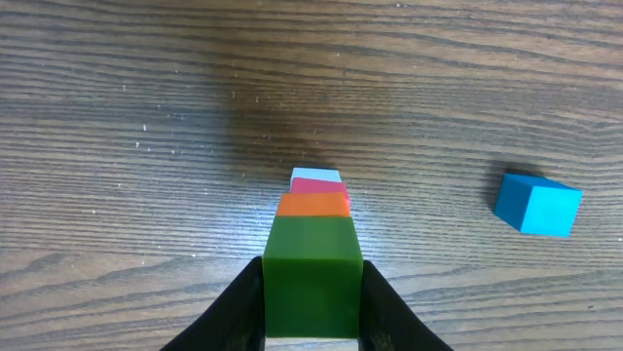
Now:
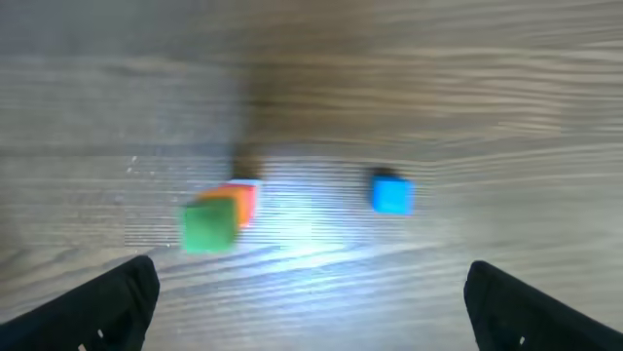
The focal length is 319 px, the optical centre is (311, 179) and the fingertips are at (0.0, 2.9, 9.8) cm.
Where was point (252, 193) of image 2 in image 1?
[342, 189]
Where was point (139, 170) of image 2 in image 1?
[151, 146]
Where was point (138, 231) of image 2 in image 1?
[150, 234]
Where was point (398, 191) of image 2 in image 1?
[563, 201]
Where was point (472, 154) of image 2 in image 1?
out of view
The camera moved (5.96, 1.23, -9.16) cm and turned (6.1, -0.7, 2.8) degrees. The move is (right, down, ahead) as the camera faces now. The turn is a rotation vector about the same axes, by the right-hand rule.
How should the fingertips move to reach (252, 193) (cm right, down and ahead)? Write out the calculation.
Match in image 1: (342, 189)
Lens distortion: small
Corrected for the turn = (342, 189) rotated by (-6.1, 0.7, -2.8) degrees = (348, 222)
Shift in x = 348 - 252 = 96 px
Pixels from centre = 348 - 311 = 37 px
Depth = (focal length × move right - pixels from centre × move ahead) / shift = (319 × 5.96 - 37 × (-9.16)) / 96 = (1901.24 - (-338.92)) / 96 = 2240.16 / 96 = 23.3 cm
Right of the camera = (x - centre x) × depth / focal length = (252 - 311) × 23.3 / 319 = -4.3 cm
Down from the camera = (y - centre y) × depth / focal length = (193 - 179) × 23.3 / 319 = 1.0 cm
Offset = (right, down, depth) - fingertips = (-4.3, 1.0, 23.3) - (0.0, 2.9, 9.8) = (-4.3, -1.9, 13.5) cm
Between the fingers? no
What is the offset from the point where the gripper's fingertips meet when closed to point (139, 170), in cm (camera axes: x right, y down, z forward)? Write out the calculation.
Match in image 1: (151, 146)
Lens distortion: small
Corrected for the turn = (151, 146) rotated by (-6.1, 0.7, -2.8) degrees = (156, 188)
Shift in y = 188 - 170 = 18 px
Pixels from centre = 188 - 179 = 9 px
Depth = (focal length × move down - pixels from centre × move ahead) / shift = (319 × 1.23 - 9 × (-9.16)) / 18 = (392.37 - (-82.44)) / 18 = 474.81 / 18 = 26.4 cm
Right of the camera = (x - centre x) × depth / focal length = (139 - 311) × 26.4 / 319 = -14.2 cm
Down from the camera = (y - centre y) × depth / focal length = (170 - 179) × 26.4 / 319 = -0.7 cm
Offset = (right, down, depth) - fingertips = (-14.2, -0.7, 26.4) - (0.0, 2.9, 9.8) = (-14.2, -3.6, 16.6) cm
Between the fingers? no
